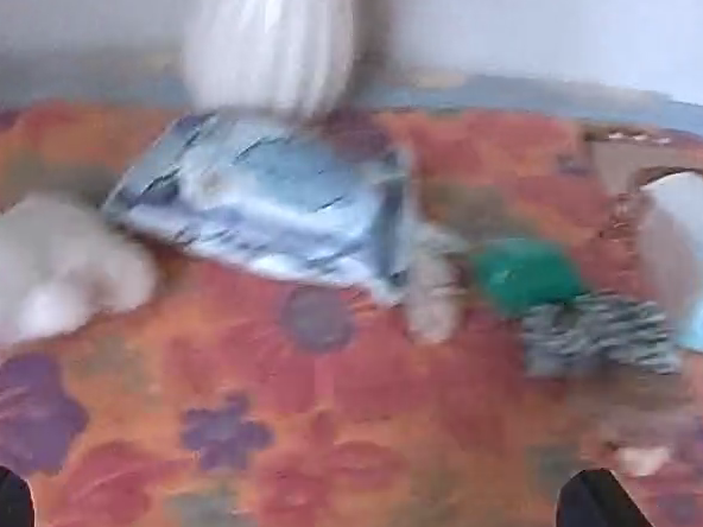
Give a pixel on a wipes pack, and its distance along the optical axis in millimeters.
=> 267,202, 294 mm
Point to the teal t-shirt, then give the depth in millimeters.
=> I can't tell, because I don't see any teal t-shirt.
